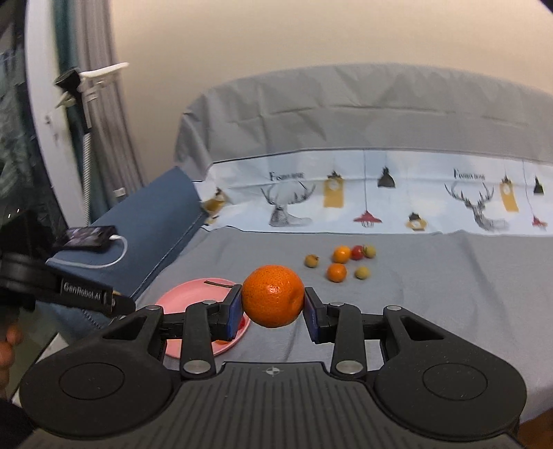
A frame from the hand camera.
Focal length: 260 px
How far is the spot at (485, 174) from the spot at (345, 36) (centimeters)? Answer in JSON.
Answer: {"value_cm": 64.6}
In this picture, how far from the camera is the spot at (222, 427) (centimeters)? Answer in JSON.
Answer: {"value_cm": 3.8}
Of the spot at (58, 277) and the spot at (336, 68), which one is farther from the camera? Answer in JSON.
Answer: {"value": "spot at (336, 68)"}
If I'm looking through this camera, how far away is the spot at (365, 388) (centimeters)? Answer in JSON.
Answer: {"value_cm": 4.9}
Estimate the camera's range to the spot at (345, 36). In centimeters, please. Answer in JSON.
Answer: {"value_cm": 65.7}
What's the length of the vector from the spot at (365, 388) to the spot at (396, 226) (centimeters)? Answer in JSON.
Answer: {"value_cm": 65.4}
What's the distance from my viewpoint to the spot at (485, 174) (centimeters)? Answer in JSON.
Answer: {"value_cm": 61.5}
